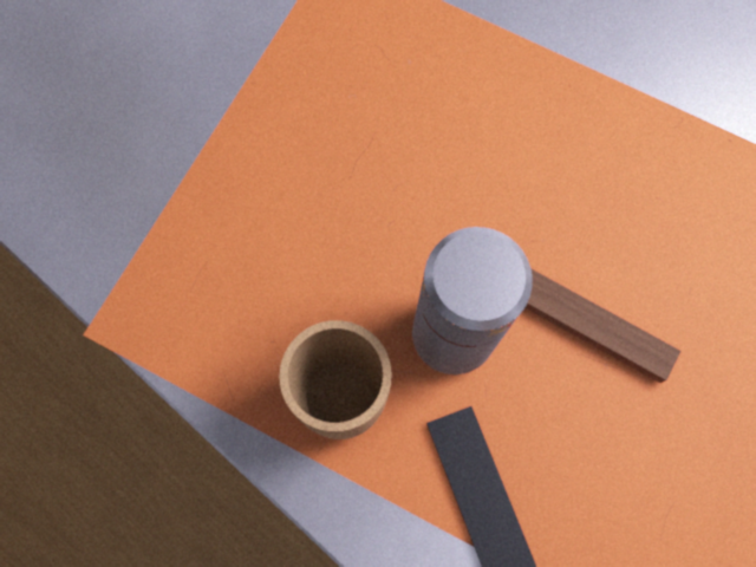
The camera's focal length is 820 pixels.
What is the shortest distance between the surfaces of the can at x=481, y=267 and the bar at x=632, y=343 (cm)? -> About 1.3 centimetres
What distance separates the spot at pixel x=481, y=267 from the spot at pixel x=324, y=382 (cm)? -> About 16.0 centimetres
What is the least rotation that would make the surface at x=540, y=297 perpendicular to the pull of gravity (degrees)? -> About 0 degrees
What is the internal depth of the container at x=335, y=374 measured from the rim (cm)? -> About 8.3 centimetres
